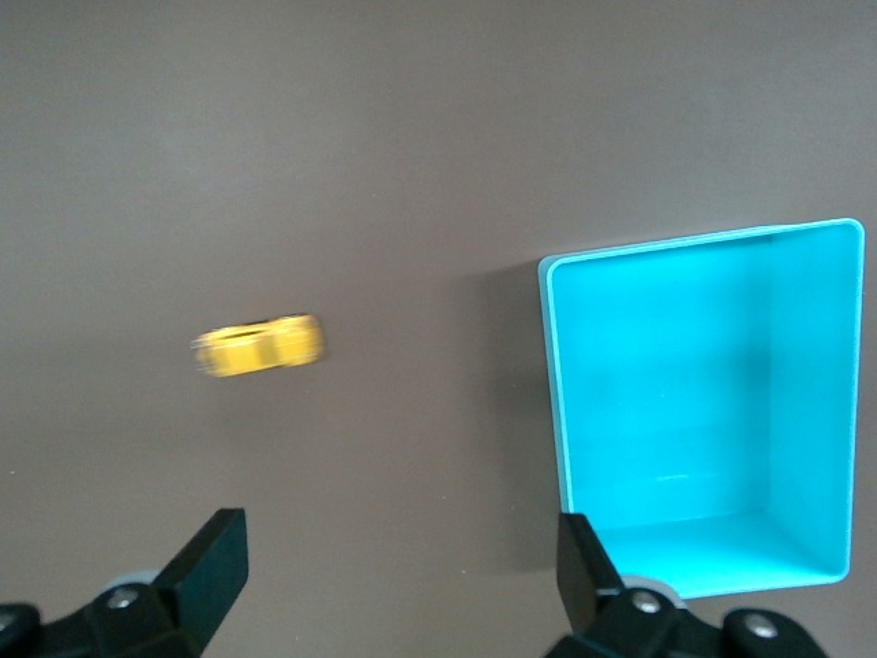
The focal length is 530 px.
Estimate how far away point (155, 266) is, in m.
0.51
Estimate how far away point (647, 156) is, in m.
0.48
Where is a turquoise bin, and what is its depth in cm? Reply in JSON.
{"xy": [705, 350], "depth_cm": 52.5}
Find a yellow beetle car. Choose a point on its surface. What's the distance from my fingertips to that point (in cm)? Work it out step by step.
Where the fingertips would meet: at (406, 524), depth ≈ 16.4 cm
Yellow beetle car: at (288, 342), depth ≈ 50.1 cm
Ahead = object depth − fingertip depth = 50.1 − 16.4 = 33.7 cm
Right of the fingertips ≈ -13.4 cm
Down from the fingertips ≈ -5.0 cm
Distance = √(ahead² + right² + down²) = √(33.7² + (-13.4)² + (-5.0)²) = 36.6 cm
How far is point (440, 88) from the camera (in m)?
0.47
